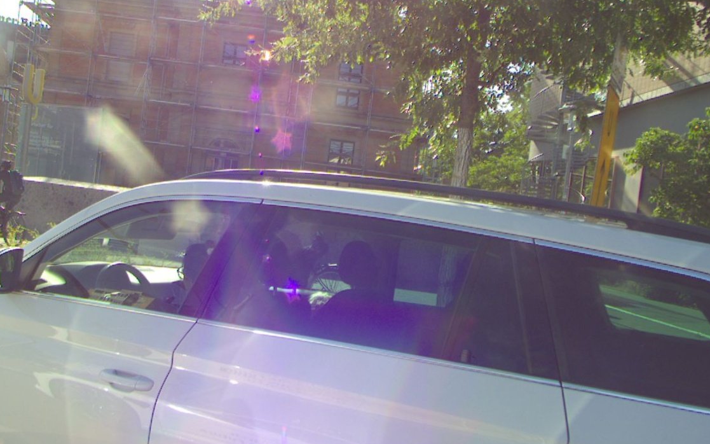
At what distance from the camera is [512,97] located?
5021 millimetres

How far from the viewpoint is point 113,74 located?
105 feet

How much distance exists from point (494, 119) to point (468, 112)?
1.23 m

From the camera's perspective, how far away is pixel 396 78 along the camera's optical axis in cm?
495

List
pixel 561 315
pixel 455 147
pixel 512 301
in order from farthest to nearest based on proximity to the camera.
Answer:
pixel 455 147, pixel 512 301, pixel 561 315

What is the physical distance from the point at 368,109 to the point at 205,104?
855cm

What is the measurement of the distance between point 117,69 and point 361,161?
45.4 ft

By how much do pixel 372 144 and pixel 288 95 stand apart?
210 inches

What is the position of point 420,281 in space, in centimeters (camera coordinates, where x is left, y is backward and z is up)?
(-18, -183, -16)

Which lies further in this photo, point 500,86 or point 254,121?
point 254,121

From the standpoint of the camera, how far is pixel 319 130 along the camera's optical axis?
33.3m

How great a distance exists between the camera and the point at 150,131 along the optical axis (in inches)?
1266

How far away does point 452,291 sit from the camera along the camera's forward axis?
1915 mm

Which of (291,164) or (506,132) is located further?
(291,164)

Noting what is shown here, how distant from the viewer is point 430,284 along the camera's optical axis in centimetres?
185

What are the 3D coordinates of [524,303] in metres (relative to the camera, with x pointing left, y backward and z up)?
(-0.43, -1.69, -0.20)

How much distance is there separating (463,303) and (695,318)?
0.55m

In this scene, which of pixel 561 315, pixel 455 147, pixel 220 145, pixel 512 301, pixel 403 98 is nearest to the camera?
pixel 561 315

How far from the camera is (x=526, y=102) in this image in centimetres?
580

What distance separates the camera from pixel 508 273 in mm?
1829

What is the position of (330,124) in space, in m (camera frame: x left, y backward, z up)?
(1.31, -32.26, 4.76)

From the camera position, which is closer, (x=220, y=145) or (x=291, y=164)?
(x=291, y=164)

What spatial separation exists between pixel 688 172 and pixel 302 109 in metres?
17.7
